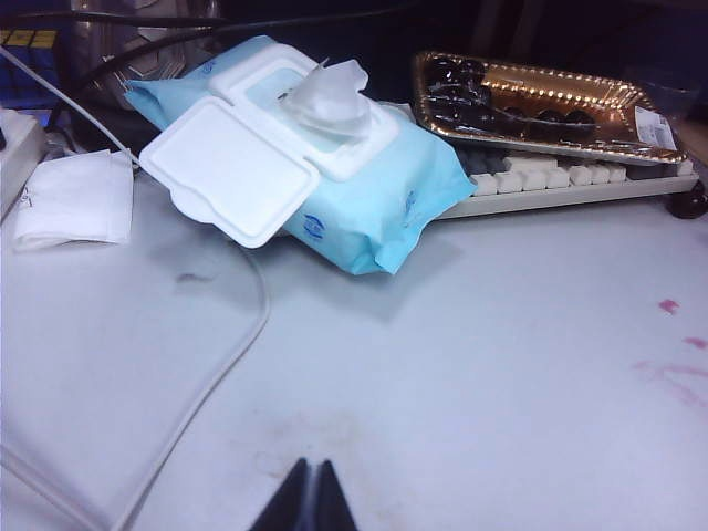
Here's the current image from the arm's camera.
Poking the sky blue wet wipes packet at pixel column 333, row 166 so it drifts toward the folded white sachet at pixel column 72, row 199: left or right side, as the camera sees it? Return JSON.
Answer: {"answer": "right"}
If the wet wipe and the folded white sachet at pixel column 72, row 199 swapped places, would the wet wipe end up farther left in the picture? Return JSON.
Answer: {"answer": "yes"}
